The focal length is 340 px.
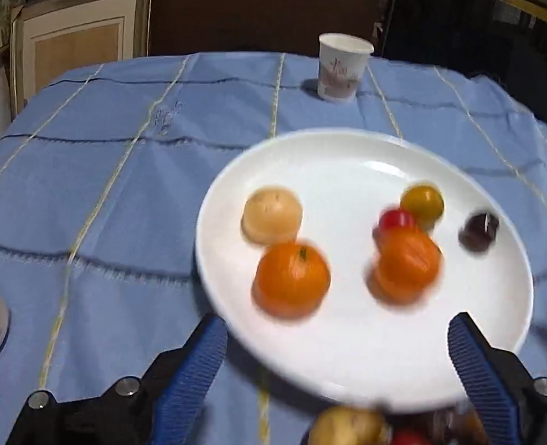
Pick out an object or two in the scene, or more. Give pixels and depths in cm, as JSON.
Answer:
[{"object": "round white ceramic plate", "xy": [358, 364], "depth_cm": 18.9}, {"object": "blue checked tablecloth", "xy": [120, 198], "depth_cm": 28.8}, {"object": "ribbed orange mandarin", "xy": [292, 279], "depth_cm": 19.2}, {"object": "pale peach-coloured round fruit", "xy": [272, 215], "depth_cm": 23.6}]

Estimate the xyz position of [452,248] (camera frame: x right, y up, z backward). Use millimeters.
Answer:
(150, -22, -259)

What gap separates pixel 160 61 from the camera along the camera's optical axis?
0.512 m

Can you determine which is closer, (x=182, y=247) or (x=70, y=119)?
(x=182, y=247)

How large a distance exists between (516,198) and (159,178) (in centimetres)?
38.7

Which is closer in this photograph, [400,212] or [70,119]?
[400,212]

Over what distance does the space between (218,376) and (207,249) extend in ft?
0.257

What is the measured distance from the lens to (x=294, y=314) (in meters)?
0.201

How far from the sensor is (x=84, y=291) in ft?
0.721

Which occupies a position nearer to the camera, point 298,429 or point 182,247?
point 298,429

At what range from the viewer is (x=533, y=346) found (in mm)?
198

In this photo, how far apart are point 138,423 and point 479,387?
0.086 m

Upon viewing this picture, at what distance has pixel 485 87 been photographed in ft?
1.831

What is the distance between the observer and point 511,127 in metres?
0.440

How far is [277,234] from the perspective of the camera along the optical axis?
0.241m

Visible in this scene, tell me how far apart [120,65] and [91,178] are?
304 millimetres

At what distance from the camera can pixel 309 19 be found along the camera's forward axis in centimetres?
107.4

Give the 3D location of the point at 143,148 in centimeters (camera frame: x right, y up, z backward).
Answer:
(-14.0, 7.7, -34.0)
